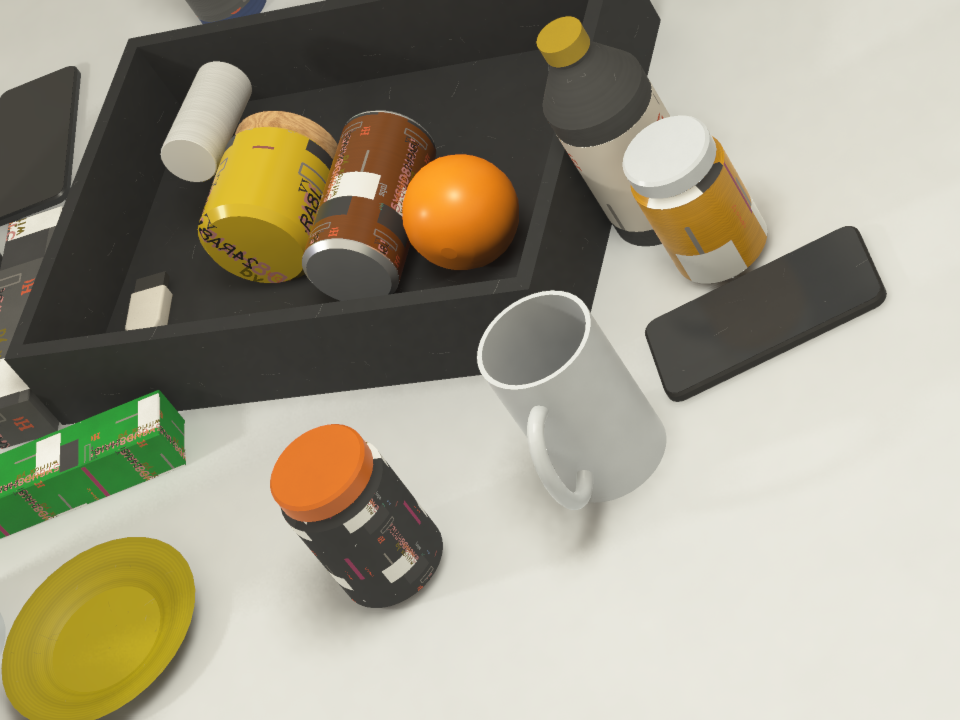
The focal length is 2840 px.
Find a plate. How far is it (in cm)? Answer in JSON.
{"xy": [98, 630], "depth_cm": 182.0}
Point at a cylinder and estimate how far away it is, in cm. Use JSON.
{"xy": [206, 121], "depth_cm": 195.6}
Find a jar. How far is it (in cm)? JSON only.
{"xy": [694, 199], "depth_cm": 171.4}
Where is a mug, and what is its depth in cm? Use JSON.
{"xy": [574, 406], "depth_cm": 164.0}
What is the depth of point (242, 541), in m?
1.818
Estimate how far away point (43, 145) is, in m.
2.176
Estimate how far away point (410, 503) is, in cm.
170.0
